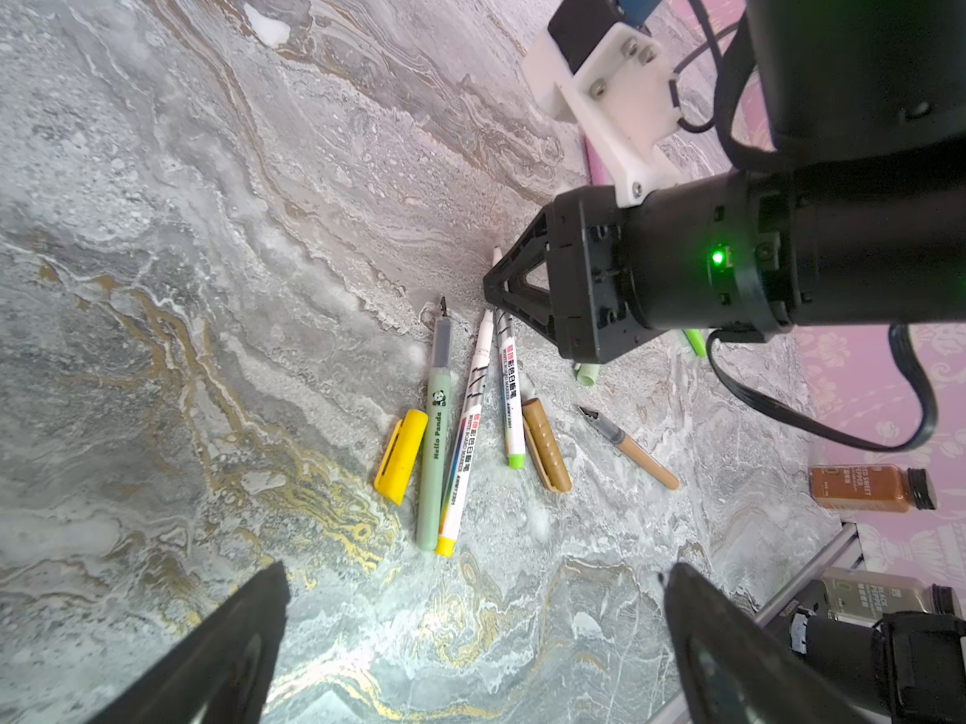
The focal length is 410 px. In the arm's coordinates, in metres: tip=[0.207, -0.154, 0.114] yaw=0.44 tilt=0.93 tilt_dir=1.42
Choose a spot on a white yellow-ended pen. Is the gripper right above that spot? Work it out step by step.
White yellow-ended pen: pixel (469, 437)
Spot straight below the gripper: (323, 535)
Gap right in the image ≈ 0.069 m
Gap up in the image ≈ 0.041 m
Image right, in the arm's axes = (cos(yaw), sin(yaw)) = (cos(0.44), sin(0.44)) = (0.905, 0.426)
Image up, in the arm's axes = (-sin(yaw), cos(yaw)) = (-0.426, 0.905)
Move = gap right × image right + gap up × image up = 0.069 × (0.905, 0.426) + 0.041 × (-0.426, 0.905) = (0.045, 0.066) m
Target = tip + move = (0.207, -0.154) + (0.045, 0.066) = (0.252, -0.088) m
Length of the move = √(0.045² + 0.066²) = 0.080 m
Lined up (within 0.02 m)? 0.080 ≥ 0.02, so no
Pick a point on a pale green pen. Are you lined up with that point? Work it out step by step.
Pale green pen: pixel (434, 424)
Spot straight below the gripper: (323, 535)
Gap right in the image ≈ 0.047 m
Gap up in the image ≈ 0.046 m
Image right, in the arm's axes = (cos(yaw), sin(yaw)) = (cos(0.44), sin(0.44)) = (0.905, 0.426)
Image up, in the arm's axes = (-sin(yaw), cos(yaw)) = (-0.426, 0.905)
Move = gap right × image right + gap up × image up = 0.047 × (0.905, 0.426) + 0.046 × (-0.426, 0.905) = (0.023, 0.062) m
Target = tip + move = (0.207, -0.154) + (0.023, 0.062) = (0.230, -0.092) m
Length of the move = √(0.023² + 0.062²) = 0.066 m
Lined up (within 0.02 m)? 0.066 ≥ 0.02, so no
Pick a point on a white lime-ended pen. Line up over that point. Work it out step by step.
White lime-ended pen: pixel (511, 399)
Spot straight below the gripper: (323, 535)
Gap right in the image ≈ 0.105 m
Gap up in the image ≈ 0.064 m
Image right, in the arm's axes = (cos(yaw), sin(yaw)) = (cos(0.44), sin(0.44)) = (0.905, 0.426)
Image up, in the arm's axes = (-sin(yaw), cos(yaw)) = (-0.426, 0.905)
Move = gap right × image right + gap up × image up = 0.105 × (0.905, 0.426) + 0.064 × (-0.426, 0.905) = (0.068, 0.103) m
Target = tip + move = (0.207, -0.154) + (0.068, 0.103) = (0.275, -0.051) m
Length of the move = √(0.068² + 0.103²) = 0.123 m
Lined up before moving (within 0.02 m)? 0.123 ≥ 0.02, so no
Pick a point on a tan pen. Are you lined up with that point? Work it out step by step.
Tan pen: pixel (633, 449)
Spot straight below the gripper: (323, 535)
Gap right in the image ≈ 0.217 m
Gap up in the image ≈ 0.039 m
Image right, in the arm's axes = (cos(yaw), sin(yaw)) = (cos(0.44), sin(0.44)) = (0.905, 0.426)
Image up, in the arm's axes = (-sin(yaw), cos(yaw)) = (-0.426, 0.905)
Move = gap right × image right + gap up × image up = 0.217 × (0.905, 0.426) + 0.039 × (-0.426, 0.905) = (0.180, 0.128) m
Target = tip + move = (0.207, -0.154) + (0.180, 0.128) = (0.387, -0.026) m
Length of the move = √(0.180² + 0.128²) = 0.221 m
Lined up (within 0.02 m)? 0.221 ≥ 0.02, so no
